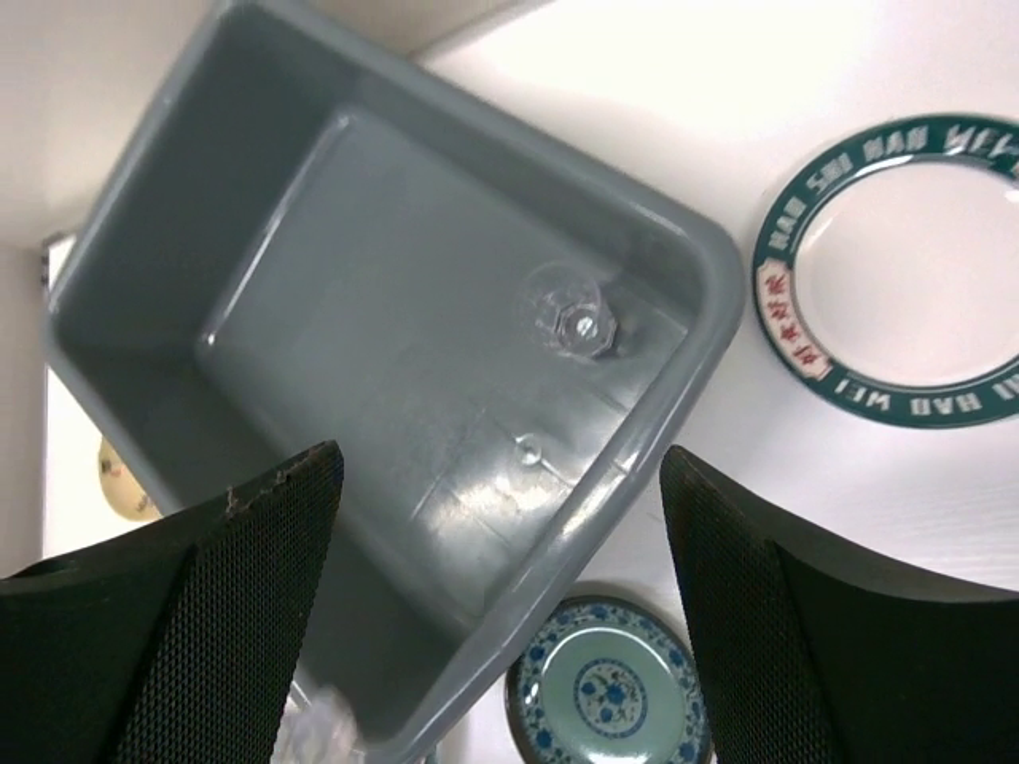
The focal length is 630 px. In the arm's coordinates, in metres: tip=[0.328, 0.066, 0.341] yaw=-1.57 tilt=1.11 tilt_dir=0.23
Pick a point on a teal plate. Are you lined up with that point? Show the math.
Teal plate: at (602, 688)
Where the gripper would land if lowered vertically: (715, 482)
Gap right in the picture ≈ -0.086 m
Gap up in the picture ≈ -0.146 m
Picture right, in the arm's axes = (cos(yaw), sin(yaw)) = (cos(-1.57), sin(-1.57)) = (0.001, -1.000)
Picture up, in the arm's axes = (-sin(yaw), cos(yaw)) = (1.000, 0.001)
Move = gap right · picture right + gap up · picture up = -0.086 · (0.001, -1.000) + (-0.146) · (1.000, 0.001) = (-0.146, 0.086) m
Goal = tip + move = (0.328, 0.066) + (-0.146, 0.086) = (0.182, 0.152) m
Distance to move = √((-0.146)² + 0.086²) = 0.169 m
Lined up (within 0.02 m)? 0.169 ≥ 0.02, so no
